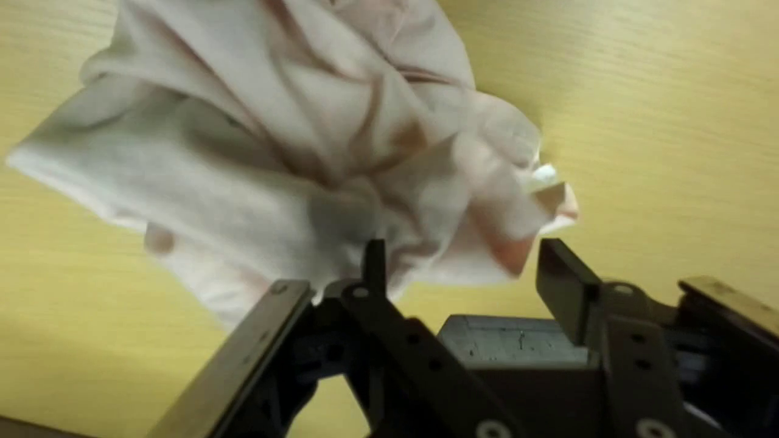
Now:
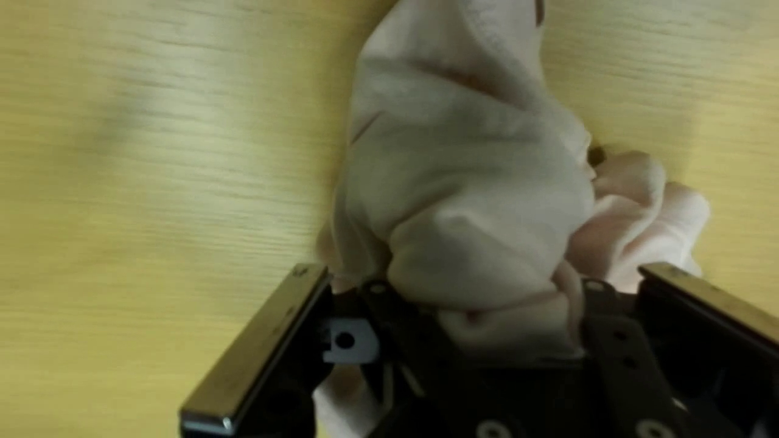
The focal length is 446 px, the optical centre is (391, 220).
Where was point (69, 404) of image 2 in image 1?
out of view
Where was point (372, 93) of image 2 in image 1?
out of view
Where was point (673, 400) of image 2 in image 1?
on the gripper
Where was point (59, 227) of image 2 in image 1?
out of view
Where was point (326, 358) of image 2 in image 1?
on the gripper
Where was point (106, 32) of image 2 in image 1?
out of view
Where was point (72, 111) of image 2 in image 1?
out of view
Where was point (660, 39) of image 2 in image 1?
out of view
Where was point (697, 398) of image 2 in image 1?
on the gripper
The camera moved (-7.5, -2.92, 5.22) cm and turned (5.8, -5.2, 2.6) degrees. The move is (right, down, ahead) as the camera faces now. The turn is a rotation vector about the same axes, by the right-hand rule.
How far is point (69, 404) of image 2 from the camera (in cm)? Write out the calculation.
Match in image 1: out of view, so can't triangulate
Estimated depth ≈ 26.7 cm
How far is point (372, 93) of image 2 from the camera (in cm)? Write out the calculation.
Match in image 1: out of view, so can't triangulate
Estimated depth ≈ 15.1 cm
